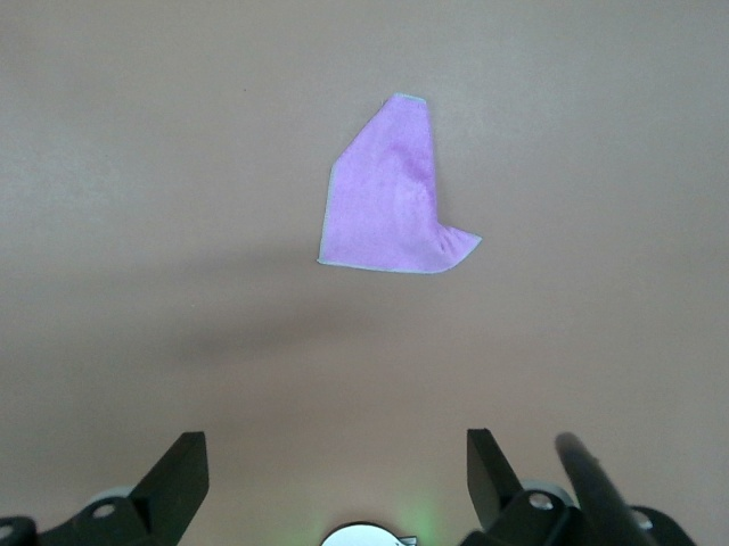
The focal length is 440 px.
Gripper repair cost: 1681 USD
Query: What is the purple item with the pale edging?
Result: It looks like a small cloth or towel, partly folded.
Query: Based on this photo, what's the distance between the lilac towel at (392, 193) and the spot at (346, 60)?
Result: 17.9cm
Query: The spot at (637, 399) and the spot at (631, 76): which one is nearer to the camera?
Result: the spot at (631, 76)
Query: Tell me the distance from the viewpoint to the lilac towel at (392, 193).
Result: 59.2cm
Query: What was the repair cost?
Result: 1681 USD
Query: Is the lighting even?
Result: No, there are soft shadows on the surface and a faint greenish glow near the bottom.
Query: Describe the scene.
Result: A purple cloth with a pale edge lies on a plain greyish-beige surface. Black gripper parts reach in from the bottom corners, and a white rounded object is partly visible at the bottom edge between them.
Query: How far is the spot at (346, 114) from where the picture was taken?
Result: 57.7cm
